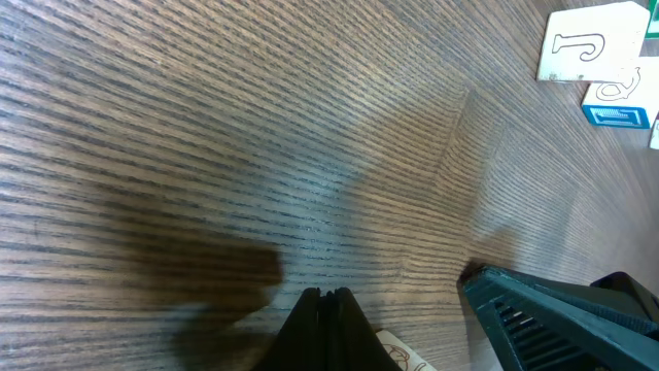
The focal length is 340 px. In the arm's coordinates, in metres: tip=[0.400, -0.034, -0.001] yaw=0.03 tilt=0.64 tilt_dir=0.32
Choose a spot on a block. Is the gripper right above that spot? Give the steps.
Block: pixel (595, 34)
Spot straight below the gripper: (301, 281)
Offset right in the picture ≈ 0.132 m
Offset up in the picture ≈ 0.082 m
Picture right, in the arm's axes = (cos(yaw), sin(yaw)) = (cos(0.03), sin(0.03)) = (1.000, 0.030)
Picture up, in the arm's axes = (-sin(yaw), cos(yaw)) = (-0.030, 1.000)
Move = offset right × picture right + offset up × picture up = 0.132 × (1.000, 0.030) + 0.082 × (-0.030, 1.000) = (0.130, 0.086) m
Goal = tip + move = (0.400, -0.034) + (0.130, 0.086) = (0.530, 0.052) m
Distance to move = √(0.130² + 0.086²) = 0.156 m
Lined up (within 0.02 m)? 0.156 ≥ 0.02, so no
